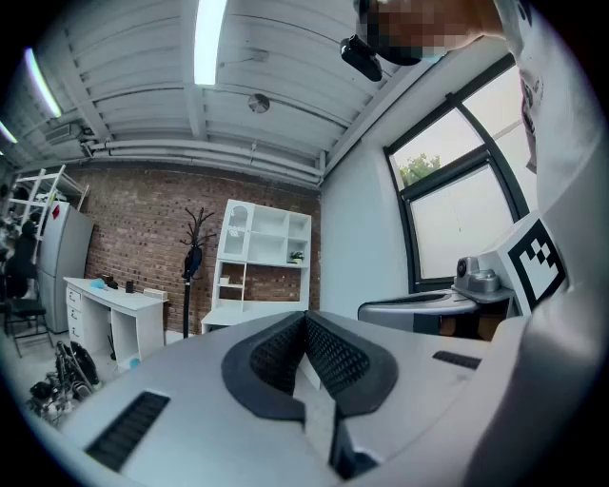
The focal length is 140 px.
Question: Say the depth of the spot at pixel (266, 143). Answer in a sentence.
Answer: The spot at pixel (266, 143) sits about 6.2 feet away.

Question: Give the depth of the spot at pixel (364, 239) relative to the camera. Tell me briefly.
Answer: About 4.6 feet.

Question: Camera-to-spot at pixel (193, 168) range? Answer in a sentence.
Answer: It's about 5.6 feet away.

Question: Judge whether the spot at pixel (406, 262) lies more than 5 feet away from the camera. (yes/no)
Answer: No

